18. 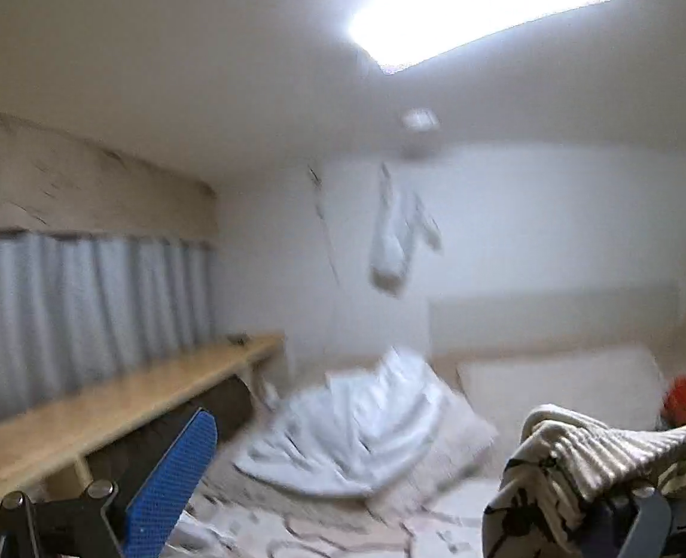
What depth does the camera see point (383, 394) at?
853 mm

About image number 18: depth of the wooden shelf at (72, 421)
510 mm

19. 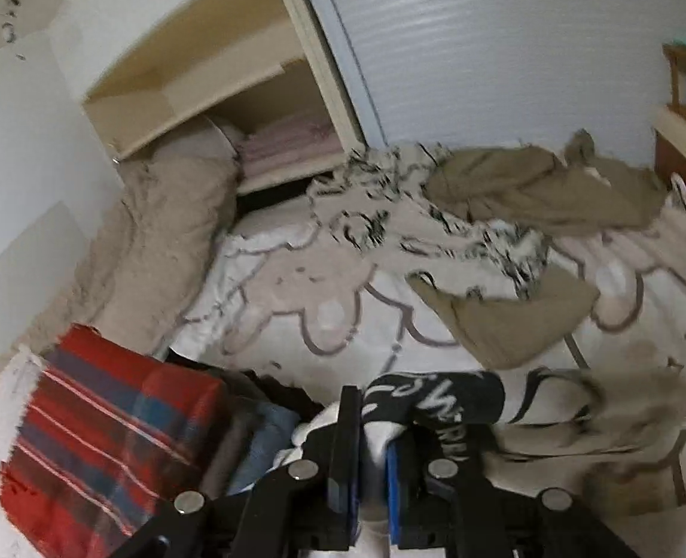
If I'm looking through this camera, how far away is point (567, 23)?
463 mm

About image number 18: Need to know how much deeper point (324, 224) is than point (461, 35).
835 mm

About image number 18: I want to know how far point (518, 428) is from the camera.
846 mm

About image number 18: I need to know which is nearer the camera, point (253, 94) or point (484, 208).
point (253, 94)

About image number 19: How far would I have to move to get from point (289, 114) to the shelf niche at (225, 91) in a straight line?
325 mm

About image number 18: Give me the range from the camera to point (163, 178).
1165 mm

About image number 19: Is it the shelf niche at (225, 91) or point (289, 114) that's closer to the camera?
the shelf niche at (225, 91)

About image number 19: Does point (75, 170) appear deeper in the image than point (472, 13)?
yes

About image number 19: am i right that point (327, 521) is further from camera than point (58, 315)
no

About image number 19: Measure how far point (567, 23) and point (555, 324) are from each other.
561 mm

